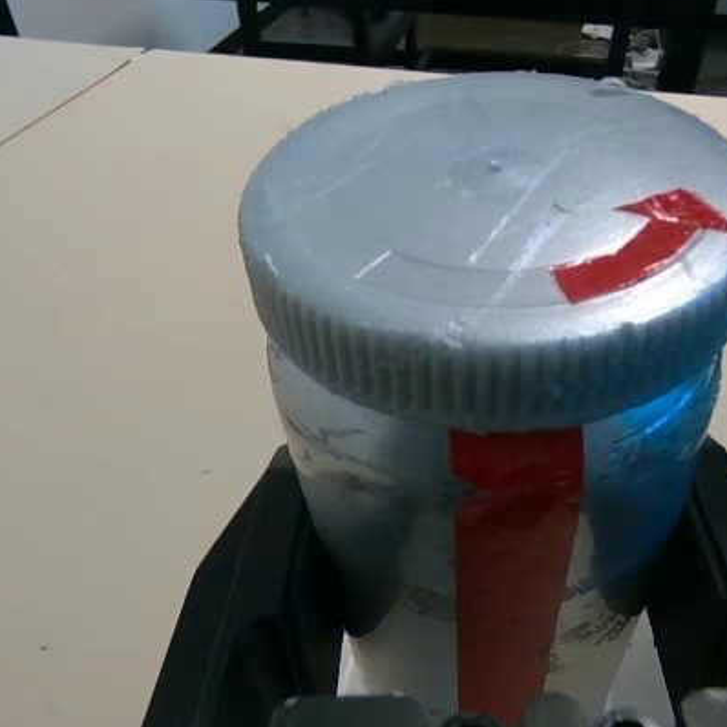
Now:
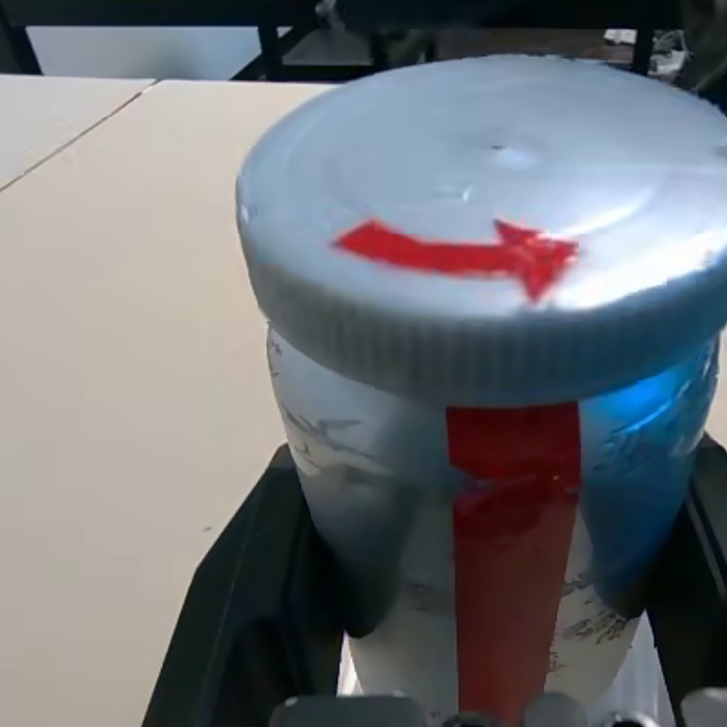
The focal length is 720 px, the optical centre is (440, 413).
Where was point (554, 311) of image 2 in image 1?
moved
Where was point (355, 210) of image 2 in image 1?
moved
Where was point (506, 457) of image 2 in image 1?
moved
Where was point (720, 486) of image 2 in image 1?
on the gripper
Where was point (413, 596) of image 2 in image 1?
on the gripper
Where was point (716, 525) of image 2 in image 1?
on the gripper
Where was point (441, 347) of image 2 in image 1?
moved
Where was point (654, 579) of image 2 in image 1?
on the gripper
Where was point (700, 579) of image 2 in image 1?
on the gripper
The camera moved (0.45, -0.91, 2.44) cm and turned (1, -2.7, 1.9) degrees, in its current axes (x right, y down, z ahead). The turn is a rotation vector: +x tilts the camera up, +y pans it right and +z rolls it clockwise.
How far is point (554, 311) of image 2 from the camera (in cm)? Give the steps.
In image 1: it moved, so can't triangulate
Depth by eye ≈ 6.7 cm
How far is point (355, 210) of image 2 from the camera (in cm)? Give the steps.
In image 1: it moved, so can't triangulate
Depth by eye ≈ 7.5 cm
